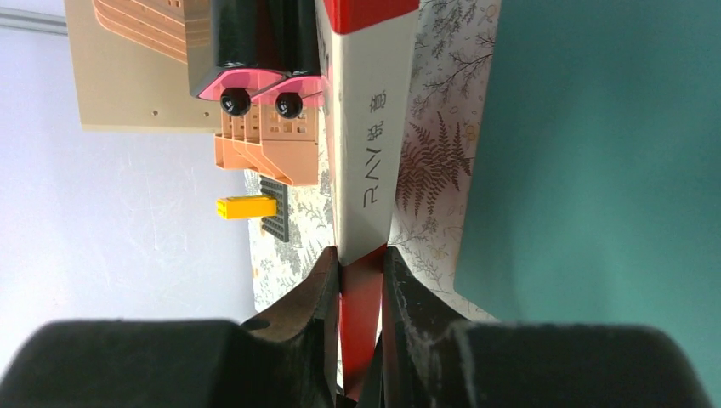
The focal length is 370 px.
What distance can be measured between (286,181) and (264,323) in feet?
1.75

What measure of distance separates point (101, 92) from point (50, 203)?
1.088ft

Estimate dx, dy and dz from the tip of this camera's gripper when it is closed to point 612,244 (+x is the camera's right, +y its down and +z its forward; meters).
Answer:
(0.154, 0.004, 0.076)

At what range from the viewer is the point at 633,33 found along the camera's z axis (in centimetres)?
20.8

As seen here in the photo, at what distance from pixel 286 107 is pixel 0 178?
0.72m

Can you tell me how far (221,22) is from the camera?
0.950 feet

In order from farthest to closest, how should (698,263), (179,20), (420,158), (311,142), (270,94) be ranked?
(179,20)
(311,142)
(270,94)
(420,158)
(698,263)

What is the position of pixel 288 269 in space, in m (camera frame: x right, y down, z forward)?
(-0.148, 0.121, 0.723)

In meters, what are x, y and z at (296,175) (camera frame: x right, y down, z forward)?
(-0.102, -0.049, 0.557)

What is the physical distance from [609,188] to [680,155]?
3.9cm

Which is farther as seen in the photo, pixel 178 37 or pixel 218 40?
pixel 178 37

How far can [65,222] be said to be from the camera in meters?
0.78

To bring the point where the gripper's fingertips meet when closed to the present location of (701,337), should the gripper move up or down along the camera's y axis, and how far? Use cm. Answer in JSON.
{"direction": "down", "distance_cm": 4.9}

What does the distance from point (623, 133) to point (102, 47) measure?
0.72m

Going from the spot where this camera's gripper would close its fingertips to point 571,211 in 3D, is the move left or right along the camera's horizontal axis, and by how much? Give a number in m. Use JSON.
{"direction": "right", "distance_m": 0.140}

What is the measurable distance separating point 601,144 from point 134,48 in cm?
70.0

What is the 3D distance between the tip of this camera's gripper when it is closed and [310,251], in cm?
48.7

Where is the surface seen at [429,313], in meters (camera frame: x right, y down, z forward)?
(0.014, 0.023, 0.079)

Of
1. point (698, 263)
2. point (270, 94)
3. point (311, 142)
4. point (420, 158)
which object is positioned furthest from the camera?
point (311, 142)

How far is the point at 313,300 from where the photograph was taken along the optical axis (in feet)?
0.29

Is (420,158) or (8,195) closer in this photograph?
(420,158)

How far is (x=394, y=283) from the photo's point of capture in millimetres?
100

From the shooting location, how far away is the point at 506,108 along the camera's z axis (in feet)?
0.93

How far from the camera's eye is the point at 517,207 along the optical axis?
0.922 ft

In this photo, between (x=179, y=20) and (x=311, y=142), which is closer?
(x=311, y=142)

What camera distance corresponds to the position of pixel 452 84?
33.0 cm

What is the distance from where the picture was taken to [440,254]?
0.36 metres
